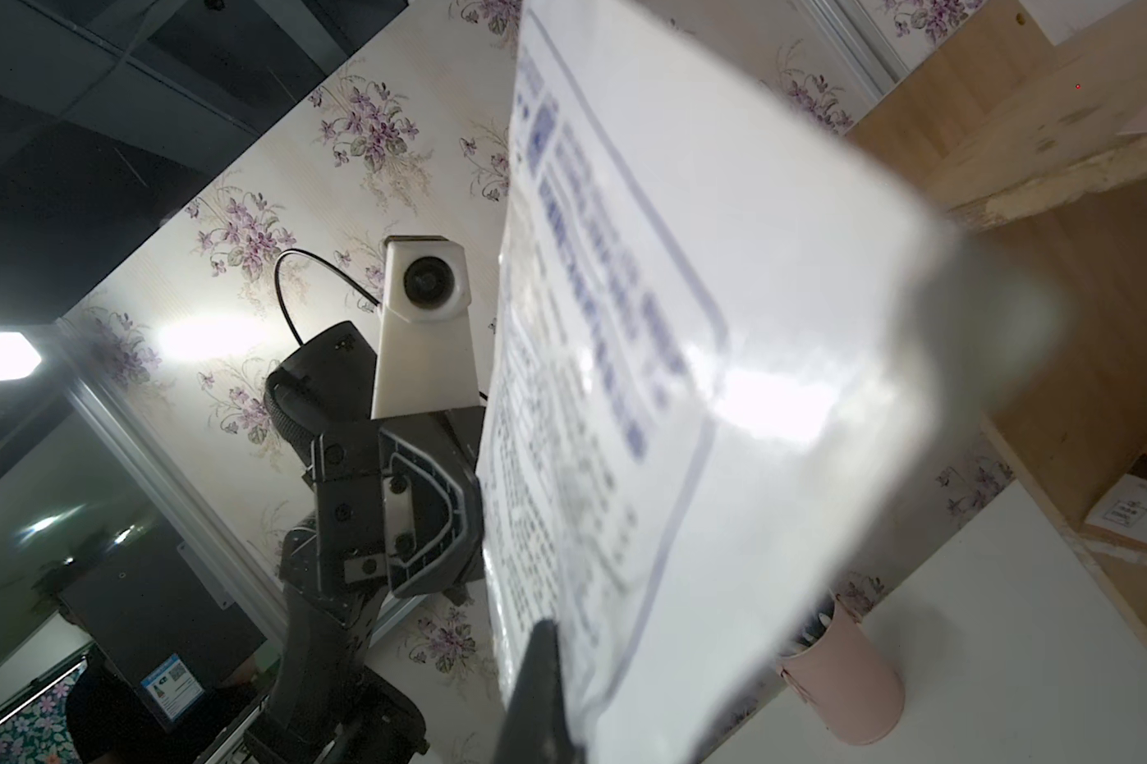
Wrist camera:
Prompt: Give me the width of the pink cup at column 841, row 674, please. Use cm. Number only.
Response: 11.5

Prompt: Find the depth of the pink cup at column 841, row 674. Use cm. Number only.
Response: 54.9

